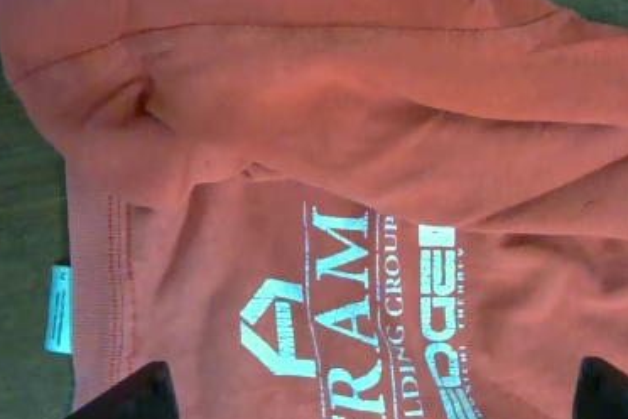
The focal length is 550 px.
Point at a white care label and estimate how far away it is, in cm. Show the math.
Location: (58, 335)
Edge pixels: (58, 266), (58, 352)
Size in the image = 352 − 266 = 86 px
Physical size ≈ 3.4 cm
Depth = focal length × physical size ÷ size in the image = 550 × 3.4 ÷ 86 = 21.7 cm
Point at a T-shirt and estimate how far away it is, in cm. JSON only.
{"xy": [433, 188], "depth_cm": 21.2}
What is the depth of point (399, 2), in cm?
20.2
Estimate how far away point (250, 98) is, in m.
0.191
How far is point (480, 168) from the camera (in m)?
0.215
